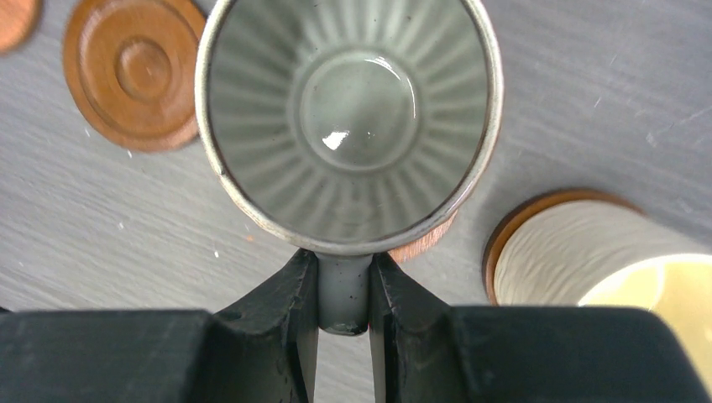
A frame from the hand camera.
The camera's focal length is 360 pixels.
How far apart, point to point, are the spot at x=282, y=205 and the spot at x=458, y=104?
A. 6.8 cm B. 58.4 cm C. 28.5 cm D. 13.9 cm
A. 6.8 cm
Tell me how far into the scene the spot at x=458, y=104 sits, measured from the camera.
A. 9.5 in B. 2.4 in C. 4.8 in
C. 4.8 in
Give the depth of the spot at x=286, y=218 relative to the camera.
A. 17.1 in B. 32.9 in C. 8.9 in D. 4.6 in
D. 4.6 in
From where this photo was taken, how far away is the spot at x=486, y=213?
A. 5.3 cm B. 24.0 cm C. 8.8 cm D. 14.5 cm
B. 24.0 cm
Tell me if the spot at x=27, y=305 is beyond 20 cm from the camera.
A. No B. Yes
B. Yes
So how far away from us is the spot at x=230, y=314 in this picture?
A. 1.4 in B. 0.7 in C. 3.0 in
C. 3.0 in
